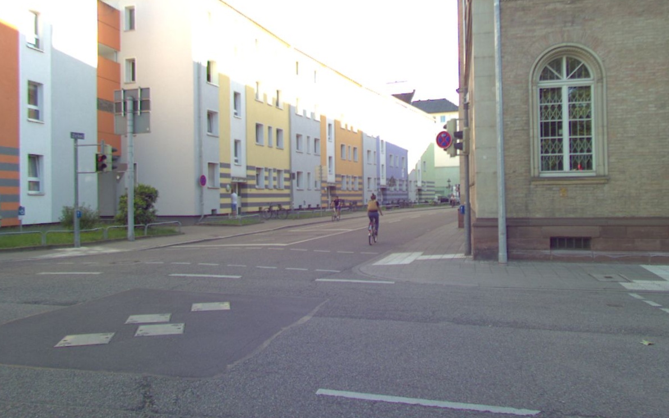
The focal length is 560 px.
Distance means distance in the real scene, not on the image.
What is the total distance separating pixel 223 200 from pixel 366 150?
27905mm

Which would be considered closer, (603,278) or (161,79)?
(603,278)

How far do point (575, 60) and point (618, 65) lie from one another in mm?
1146

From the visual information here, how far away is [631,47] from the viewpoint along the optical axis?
11.7m

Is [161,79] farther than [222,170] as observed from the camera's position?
No

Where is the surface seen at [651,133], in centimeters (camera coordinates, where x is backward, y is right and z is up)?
(-1167, 661, 154)

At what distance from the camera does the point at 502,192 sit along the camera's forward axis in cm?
1164

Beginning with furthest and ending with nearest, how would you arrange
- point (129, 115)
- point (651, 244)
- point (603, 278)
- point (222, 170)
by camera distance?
1. point (222, 170)
2. point (129, 115)
3. point (651, 244)
4. point (603, 278)

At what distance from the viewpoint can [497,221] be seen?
1235 centimetres

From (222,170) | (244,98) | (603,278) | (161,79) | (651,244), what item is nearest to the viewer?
(603,278)

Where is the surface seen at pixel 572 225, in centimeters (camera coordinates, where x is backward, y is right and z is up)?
(-1197, 505, -34)

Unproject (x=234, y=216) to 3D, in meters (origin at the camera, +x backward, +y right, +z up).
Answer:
(-32.78, -5.88, -0.42)

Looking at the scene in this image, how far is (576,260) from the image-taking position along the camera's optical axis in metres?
11.9

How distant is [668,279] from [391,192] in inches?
2153

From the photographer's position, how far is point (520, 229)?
12235 mm

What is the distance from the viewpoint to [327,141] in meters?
47.4

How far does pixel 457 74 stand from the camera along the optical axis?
2448cm

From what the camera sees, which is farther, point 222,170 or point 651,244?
point 222,170

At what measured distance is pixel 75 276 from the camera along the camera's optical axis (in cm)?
1117

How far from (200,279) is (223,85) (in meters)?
22.8

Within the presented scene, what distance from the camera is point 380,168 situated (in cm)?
6093

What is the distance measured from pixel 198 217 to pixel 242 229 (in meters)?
2.52

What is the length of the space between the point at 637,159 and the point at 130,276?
10.6 m
